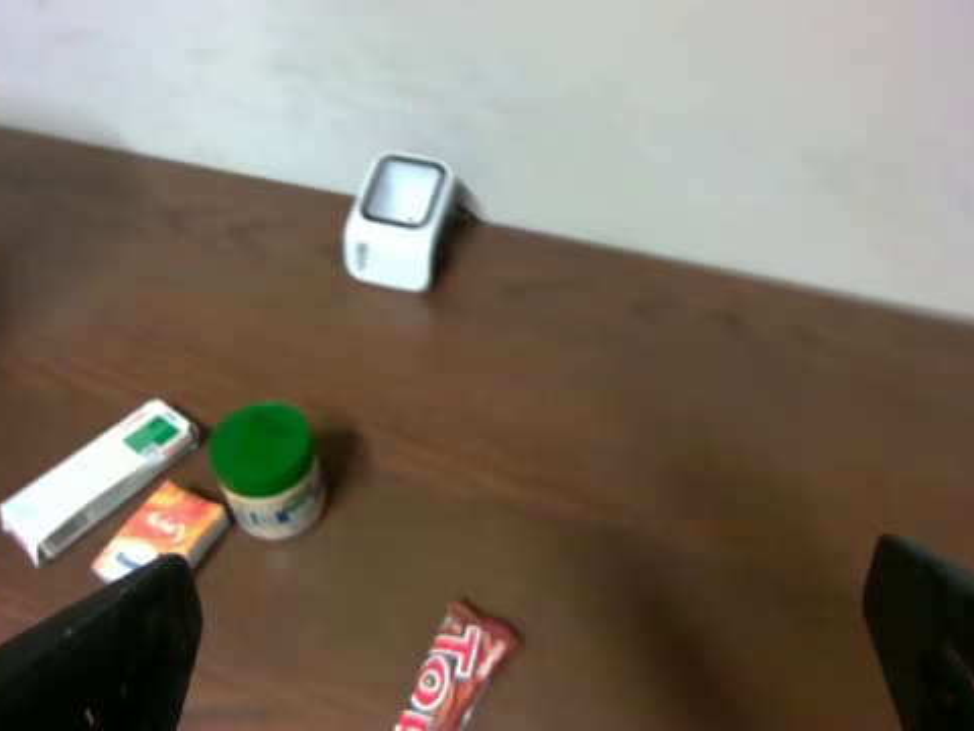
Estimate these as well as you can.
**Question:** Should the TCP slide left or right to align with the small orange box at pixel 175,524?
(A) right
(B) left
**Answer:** (B)

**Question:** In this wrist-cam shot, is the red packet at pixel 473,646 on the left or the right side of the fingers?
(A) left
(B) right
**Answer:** (A)

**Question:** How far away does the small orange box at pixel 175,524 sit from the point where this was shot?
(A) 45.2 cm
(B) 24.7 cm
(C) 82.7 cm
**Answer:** (A)

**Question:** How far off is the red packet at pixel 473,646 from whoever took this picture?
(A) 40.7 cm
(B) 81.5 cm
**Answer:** (A)

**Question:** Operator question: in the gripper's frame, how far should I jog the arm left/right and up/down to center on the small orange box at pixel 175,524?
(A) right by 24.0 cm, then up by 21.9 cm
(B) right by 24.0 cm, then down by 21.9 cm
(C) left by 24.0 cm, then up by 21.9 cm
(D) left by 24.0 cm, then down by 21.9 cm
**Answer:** (D)

